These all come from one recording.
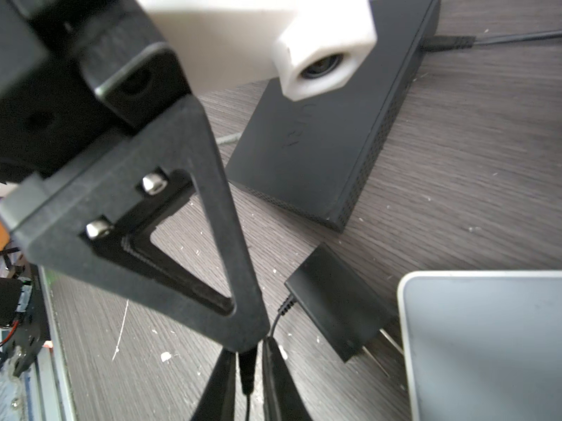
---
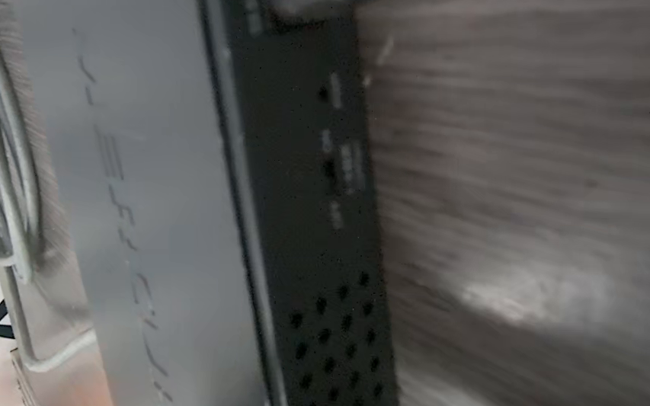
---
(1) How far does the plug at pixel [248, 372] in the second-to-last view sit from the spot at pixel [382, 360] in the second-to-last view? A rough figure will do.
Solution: A string stretched from the spot at pixel [382, 360] in the second-to-last view to the plug at pixel [248, 372] in the second-to-last view would measure 83 mm.
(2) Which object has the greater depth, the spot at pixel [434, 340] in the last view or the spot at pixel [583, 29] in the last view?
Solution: Comparing how far the spot at pixel [434, 340] in the last view and the spot at pixel [583, 29] in the last view are from the camera, the farther is the spot at pixel [434, 340] in the last view.
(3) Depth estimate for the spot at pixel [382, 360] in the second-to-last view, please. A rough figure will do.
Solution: Seen from the camera, the spot at pixel [382, 360] in the second-to-last view lies at a depth of 135 mm.
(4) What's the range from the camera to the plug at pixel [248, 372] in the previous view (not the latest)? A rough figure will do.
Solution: The plug at pixel [248, 372] in the previous view (not the latest) lies at roughly 89 mm from the camera.
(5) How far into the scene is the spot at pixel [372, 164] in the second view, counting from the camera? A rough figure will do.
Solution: The spot at pixel [372, 164] in the second view appears at a camera distance of 85 mm.
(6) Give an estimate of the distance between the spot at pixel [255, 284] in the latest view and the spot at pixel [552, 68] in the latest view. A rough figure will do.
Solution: Measured in 3D, the distance from the spot at pixel [255, 284] in the latest view to the spot at pixel [552, 68] in the latest view is 47 mm.
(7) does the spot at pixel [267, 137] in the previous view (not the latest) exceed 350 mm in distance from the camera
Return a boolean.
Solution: False
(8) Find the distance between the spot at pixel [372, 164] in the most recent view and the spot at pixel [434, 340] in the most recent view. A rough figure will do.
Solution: Measured point to point, the spot at pixel [372, 164] in the most recent view and the spot at pixel [434, 340] in the most recent view are 29 mm apart.
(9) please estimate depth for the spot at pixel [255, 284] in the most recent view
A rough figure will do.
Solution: The camera sees the spot at pixel [255, 284] in the most recent view at a depth of 74 mm.
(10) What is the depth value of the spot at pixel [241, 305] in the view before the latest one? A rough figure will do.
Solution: The camera is separated from the spot at pixel [241, 305] in the view before the latest one by 80 mm.
